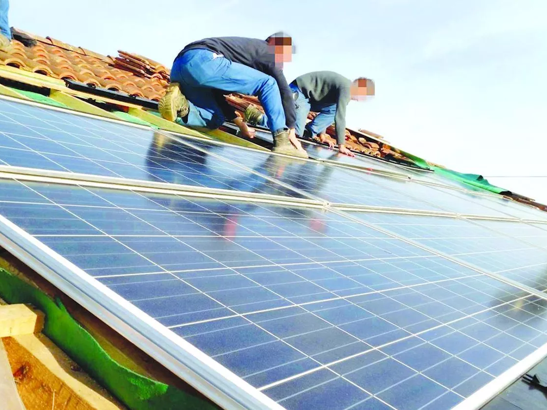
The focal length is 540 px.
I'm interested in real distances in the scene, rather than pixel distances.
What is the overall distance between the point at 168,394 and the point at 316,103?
925 centimetres

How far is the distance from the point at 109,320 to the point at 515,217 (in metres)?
8.20

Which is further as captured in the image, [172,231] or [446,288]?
[446,288]

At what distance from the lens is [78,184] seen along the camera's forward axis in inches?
109

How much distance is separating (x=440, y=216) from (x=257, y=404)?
4.83 metres

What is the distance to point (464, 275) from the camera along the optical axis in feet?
11.4

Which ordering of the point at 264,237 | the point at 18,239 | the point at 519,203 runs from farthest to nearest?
the point at 519,203 > the point at 264,237 > the point at 18,239

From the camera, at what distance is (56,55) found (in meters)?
9.04

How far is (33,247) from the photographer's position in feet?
5.98

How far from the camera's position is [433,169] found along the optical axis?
568 inches

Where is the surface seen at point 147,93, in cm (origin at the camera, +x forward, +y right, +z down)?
(909, -211, -187)

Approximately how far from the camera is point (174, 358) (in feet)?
4.98

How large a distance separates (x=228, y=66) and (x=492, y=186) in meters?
10.0

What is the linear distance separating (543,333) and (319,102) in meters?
8.03

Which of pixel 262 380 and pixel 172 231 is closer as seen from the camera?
pixel 262 380

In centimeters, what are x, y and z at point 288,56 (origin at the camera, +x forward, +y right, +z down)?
(684, 19, -187)

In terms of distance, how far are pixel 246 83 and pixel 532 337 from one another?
471 centimetres

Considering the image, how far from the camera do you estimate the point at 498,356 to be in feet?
7.48

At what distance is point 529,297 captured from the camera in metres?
3.43

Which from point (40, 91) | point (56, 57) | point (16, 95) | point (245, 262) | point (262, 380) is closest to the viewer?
point (262, 380)

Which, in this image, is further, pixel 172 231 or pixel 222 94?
pixel 222 94

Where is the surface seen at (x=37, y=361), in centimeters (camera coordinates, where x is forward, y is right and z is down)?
(176, -76, 51)

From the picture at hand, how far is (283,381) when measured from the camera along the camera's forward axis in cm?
153
